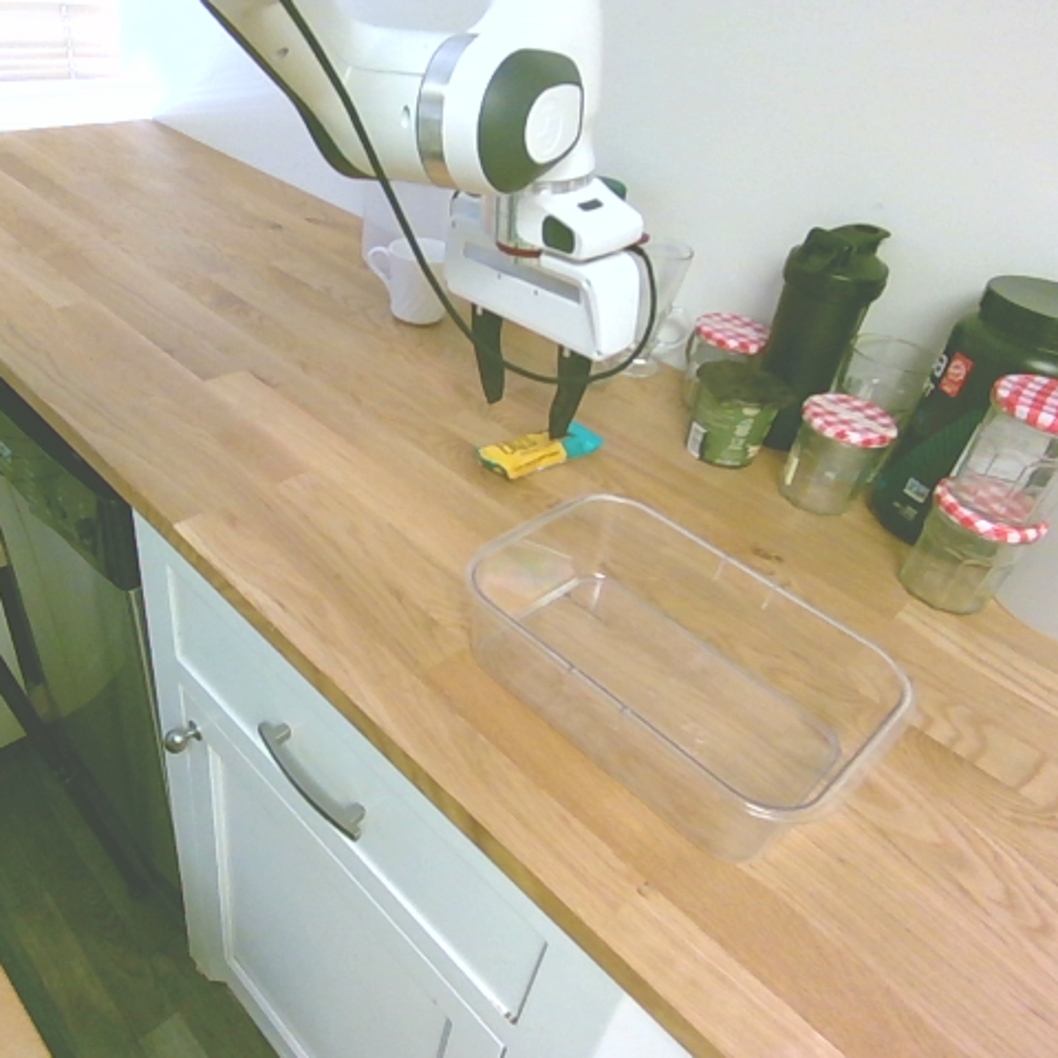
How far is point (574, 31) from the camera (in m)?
0.56
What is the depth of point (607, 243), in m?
0.62
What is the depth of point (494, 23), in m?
0.54
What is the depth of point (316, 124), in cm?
58.5
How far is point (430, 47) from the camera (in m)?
0.54
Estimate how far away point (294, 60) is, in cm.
52.0
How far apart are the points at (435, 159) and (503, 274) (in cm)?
17.1
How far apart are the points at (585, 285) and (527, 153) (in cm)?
12.5
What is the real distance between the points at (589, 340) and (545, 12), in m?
0.22
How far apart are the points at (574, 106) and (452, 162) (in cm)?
8.9
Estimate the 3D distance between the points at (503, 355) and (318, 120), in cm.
28.2
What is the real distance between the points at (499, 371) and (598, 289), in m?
0.18
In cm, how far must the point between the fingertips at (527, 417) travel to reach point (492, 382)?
4.7
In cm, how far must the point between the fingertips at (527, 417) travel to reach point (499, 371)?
5.1
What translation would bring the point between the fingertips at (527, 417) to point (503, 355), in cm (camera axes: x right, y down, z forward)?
-2.2, -5.7, 0.1
